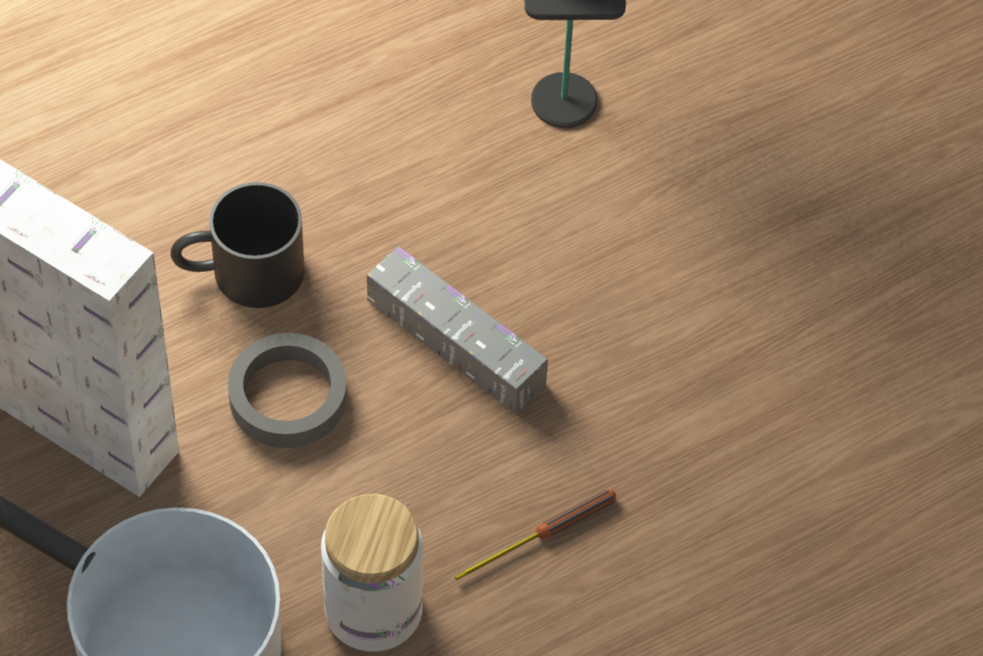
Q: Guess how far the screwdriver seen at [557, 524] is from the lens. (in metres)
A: Approximately 2.57m
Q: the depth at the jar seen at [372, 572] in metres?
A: Approximately 2.40m
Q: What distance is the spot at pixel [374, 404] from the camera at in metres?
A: Approximately 2.64m
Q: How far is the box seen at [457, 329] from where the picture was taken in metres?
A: Approximately 2.63m
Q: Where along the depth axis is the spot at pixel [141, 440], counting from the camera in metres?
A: Approximately 2.53m
